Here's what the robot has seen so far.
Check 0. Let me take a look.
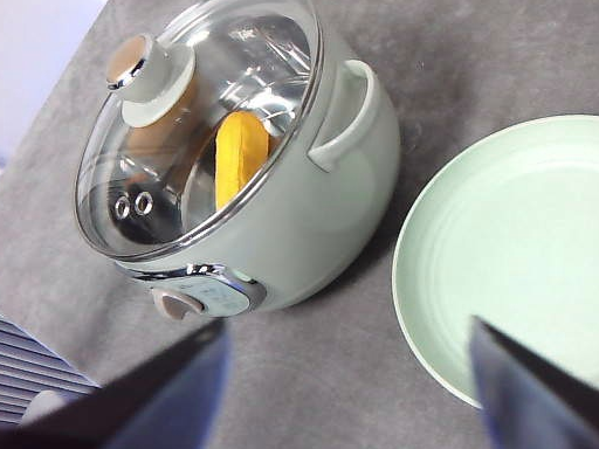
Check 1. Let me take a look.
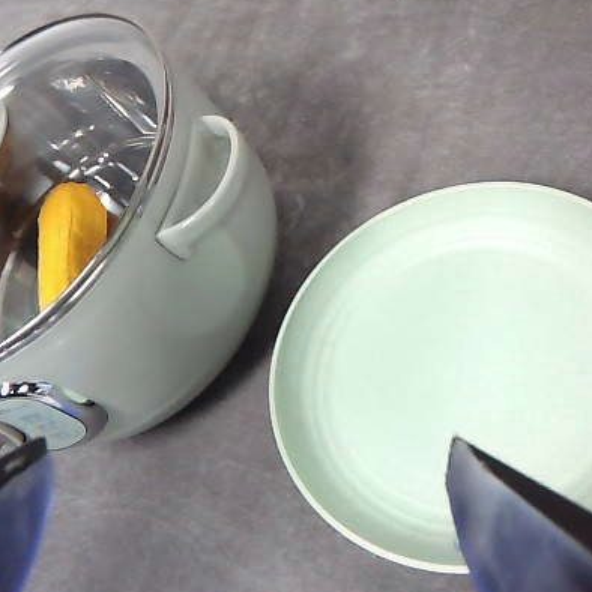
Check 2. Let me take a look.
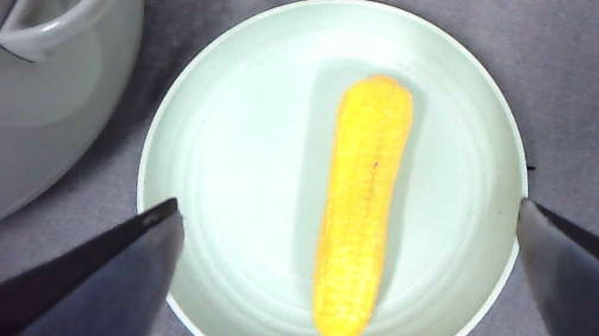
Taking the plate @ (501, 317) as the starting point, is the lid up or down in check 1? Up.
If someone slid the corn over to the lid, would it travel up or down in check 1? Up.
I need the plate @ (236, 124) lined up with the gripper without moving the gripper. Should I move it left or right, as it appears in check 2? Right.
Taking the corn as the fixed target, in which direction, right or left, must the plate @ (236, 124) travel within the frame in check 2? Right.
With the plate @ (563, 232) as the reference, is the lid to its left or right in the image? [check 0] Left.
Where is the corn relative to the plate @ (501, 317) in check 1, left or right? Left.
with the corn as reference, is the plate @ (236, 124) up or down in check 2 Up.
